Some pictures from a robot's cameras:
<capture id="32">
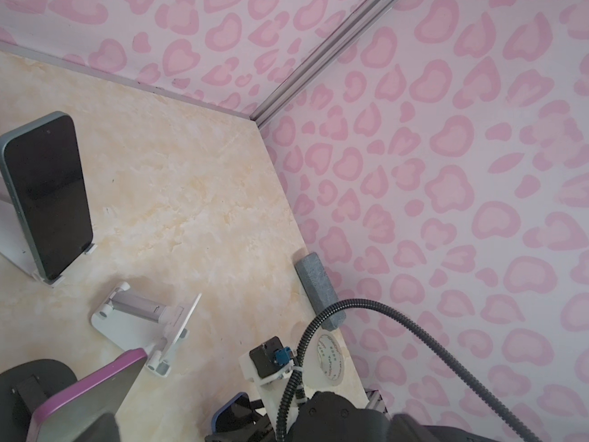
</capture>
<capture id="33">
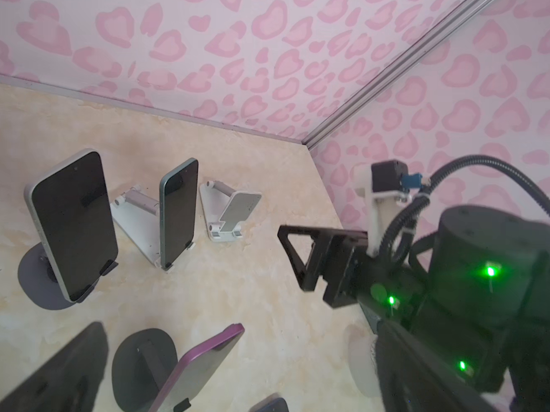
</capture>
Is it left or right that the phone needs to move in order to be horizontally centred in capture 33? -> Right.
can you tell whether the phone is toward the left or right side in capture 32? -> Left.
